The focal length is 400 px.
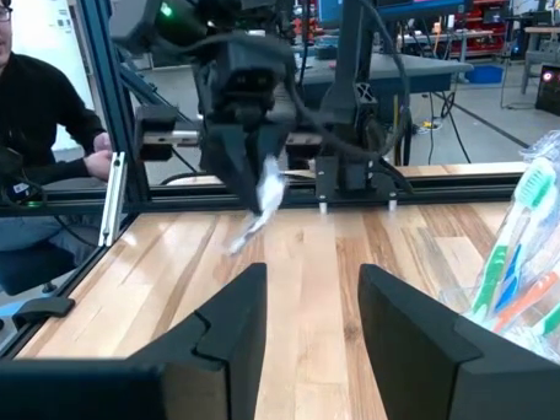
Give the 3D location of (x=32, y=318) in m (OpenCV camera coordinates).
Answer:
(-0.273, 0.120, 0.433)

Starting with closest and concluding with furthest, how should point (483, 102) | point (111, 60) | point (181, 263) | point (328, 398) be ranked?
point (328, 398) → point (181, 263) → point (111, 60) → point (483, 102)

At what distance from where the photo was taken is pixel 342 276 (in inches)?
18.49

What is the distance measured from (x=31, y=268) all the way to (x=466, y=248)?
3.600 ft

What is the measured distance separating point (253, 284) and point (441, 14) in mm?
957

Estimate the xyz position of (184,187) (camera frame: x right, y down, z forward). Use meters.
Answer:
(-0.171, -0.041, 0.712)

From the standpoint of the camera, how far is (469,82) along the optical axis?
5731 millimetres

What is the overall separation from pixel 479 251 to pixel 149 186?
509 millimetres

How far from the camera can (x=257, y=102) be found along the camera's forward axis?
1.154 feet

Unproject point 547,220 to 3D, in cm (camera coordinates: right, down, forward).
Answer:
(16.8, 0.7, 25.1)

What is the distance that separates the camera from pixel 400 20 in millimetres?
980

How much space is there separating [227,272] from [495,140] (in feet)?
12.737

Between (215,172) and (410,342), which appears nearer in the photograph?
(410,342)

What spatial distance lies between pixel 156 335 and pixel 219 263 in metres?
0.137

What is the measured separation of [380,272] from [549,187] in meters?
0.196

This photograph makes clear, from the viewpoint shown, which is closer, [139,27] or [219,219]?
[139,27]

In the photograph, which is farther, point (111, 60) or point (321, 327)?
point (111, 60)

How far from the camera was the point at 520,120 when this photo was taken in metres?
4.265

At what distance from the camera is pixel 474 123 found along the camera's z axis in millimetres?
4285

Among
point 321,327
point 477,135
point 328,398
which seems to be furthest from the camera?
point 477,135

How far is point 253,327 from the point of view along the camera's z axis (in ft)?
0.259

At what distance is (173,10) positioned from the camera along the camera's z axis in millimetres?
338

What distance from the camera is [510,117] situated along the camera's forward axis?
14.413 feet
